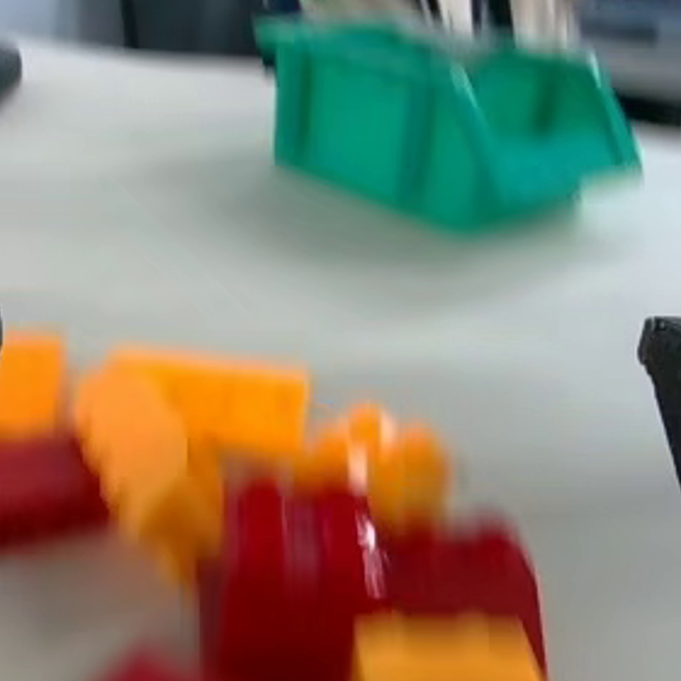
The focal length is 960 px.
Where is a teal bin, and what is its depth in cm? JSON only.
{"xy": [468, 137], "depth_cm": 44.1}
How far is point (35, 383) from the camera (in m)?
0.251
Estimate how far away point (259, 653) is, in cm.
17.8
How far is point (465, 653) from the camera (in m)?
0.164
